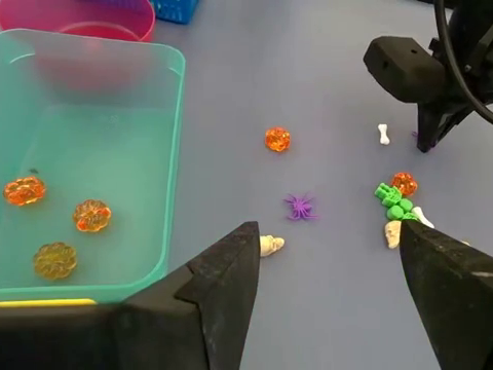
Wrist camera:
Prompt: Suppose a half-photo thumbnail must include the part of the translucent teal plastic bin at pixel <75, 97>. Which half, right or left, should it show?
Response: left

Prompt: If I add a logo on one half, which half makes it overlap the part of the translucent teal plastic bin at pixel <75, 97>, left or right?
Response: left

